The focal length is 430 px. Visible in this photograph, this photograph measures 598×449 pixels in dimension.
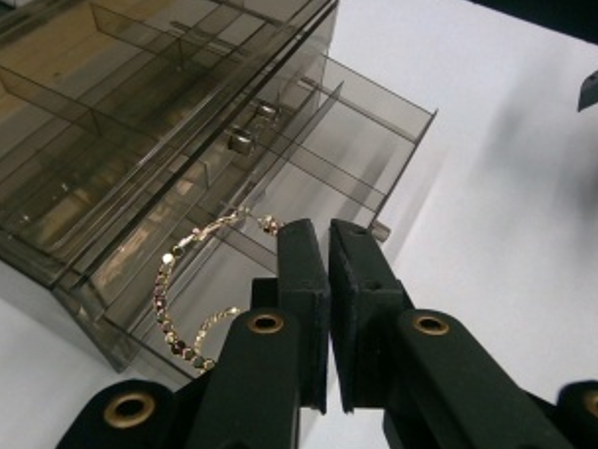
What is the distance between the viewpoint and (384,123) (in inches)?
11.98

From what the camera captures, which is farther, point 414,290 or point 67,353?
point 414,290

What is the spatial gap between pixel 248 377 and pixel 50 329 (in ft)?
0.711

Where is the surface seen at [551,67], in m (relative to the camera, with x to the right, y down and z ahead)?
(0.250, -0.155, 0.430)

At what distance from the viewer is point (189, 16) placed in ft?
0.900

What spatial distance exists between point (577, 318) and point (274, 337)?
28.4 centimetres

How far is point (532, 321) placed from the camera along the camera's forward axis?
0.275m

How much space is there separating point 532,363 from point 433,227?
10.4 cm

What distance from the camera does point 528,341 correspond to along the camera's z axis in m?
0.267

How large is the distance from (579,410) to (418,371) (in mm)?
20

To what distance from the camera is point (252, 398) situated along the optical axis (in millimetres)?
55

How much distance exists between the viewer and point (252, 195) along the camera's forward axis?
289 millimetres

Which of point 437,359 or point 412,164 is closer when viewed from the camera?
point 437,359

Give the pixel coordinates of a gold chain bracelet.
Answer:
(164, 288)

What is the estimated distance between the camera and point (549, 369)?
0.848 feet

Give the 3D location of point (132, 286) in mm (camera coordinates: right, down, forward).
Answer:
(-72, 27, 182)

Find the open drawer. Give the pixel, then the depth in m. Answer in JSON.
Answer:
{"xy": [339, 158], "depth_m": 0.333}

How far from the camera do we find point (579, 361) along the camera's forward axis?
0.864 feet

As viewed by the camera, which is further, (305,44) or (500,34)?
(500,34)
